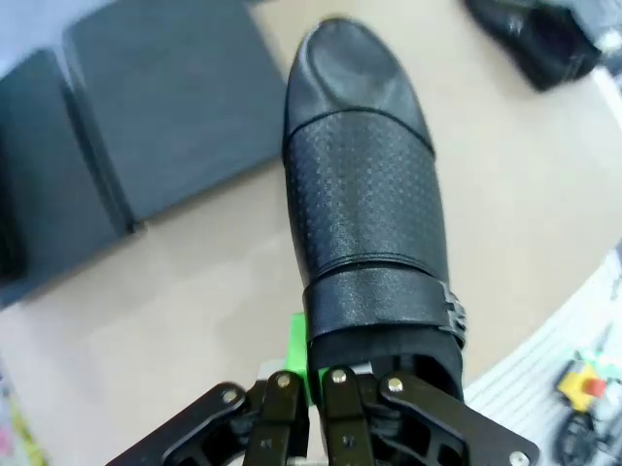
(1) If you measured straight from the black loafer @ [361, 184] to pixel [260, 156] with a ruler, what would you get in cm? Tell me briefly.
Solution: 21.2 cm or so.
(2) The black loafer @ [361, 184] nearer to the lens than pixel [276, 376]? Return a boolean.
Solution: False
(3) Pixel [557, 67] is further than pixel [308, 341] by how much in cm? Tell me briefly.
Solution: That's about 27.8 cm.
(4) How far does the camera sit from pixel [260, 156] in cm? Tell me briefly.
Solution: The depth is 33.9 cm.
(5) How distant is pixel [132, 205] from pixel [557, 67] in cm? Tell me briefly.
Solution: Somewhere around 61.6 cm.
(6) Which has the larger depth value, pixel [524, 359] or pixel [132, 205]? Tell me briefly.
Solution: Pixel [524, 359] is deeper.
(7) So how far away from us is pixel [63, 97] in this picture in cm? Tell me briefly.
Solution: 28.1 cm or so.
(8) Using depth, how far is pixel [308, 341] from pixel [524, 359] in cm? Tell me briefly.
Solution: Roughly 60.8 cm in a straight line.
